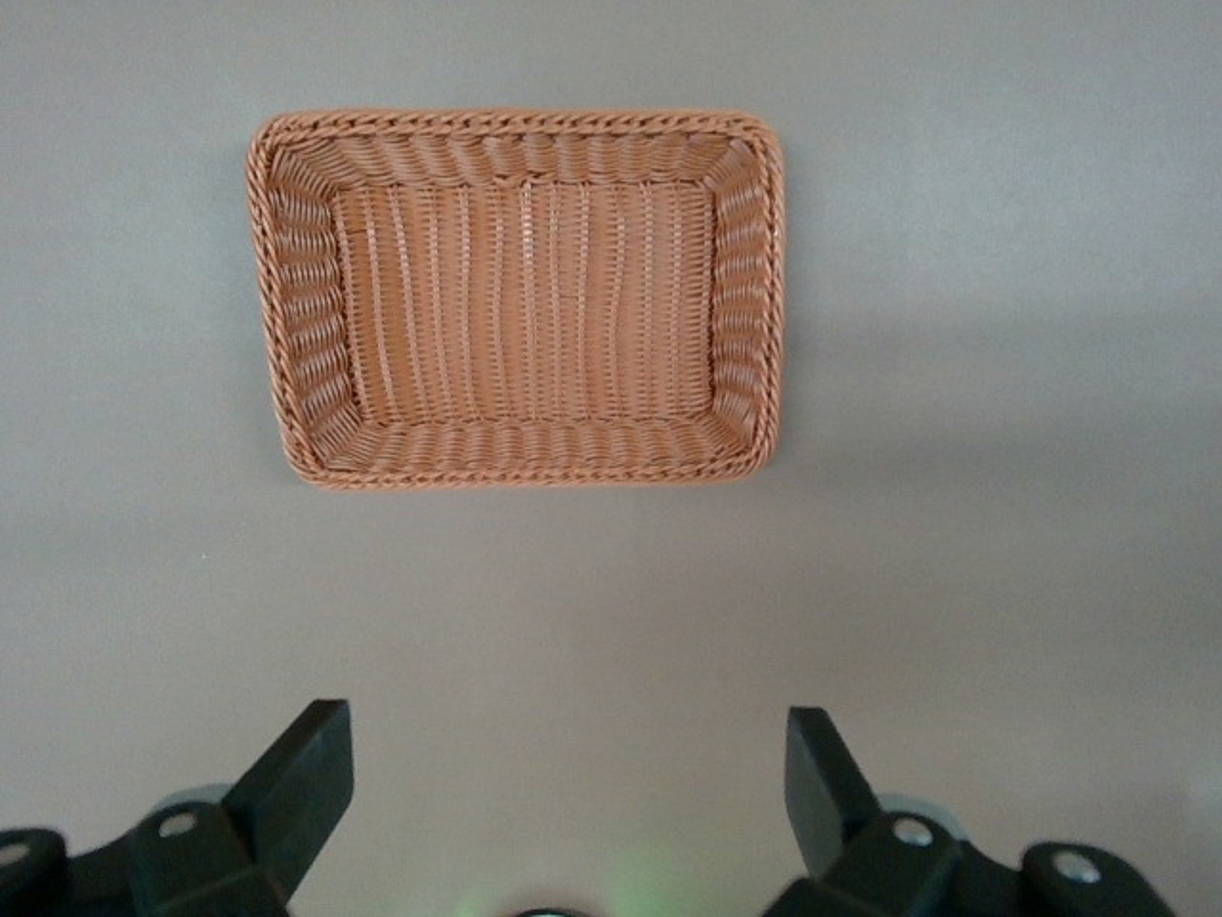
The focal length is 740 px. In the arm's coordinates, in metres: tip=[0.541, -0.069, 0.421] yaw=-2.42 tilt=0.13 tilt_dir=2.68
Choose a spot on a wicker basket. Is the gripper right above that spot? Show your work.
Wicker basket: at (518, 119)
Where the gripper would land: (576, 443)
Offset right in the picture ~ -0.031 m
Offset up in the picture ~ 0.213 m
Picture right, in the arm's axes = (cos(yaw), sin(yaw)) = (cos(-2.42), sin(-2.42)) = (-0.751, -0.661)
Picture up, in the arm's axes = (-sin(yaw), cos(yaw)) = (0.661, -0.751)
Move = offset right * picture right + offset up * picture up = -0.031 * (-0.751, -0.661) + 0.213 * (0.661, -0.751) = (0.164, -0.139) m
New position = tip + move = (0.541, -0.069) + (0.164, -0.139) = (0.705, -0.208) m
Distance to move = sqrt(0.164**2 + (-0.139)**2) = 0.215 m
Lined up (within 0.02 m)? 0.215 >= 0.02, so no
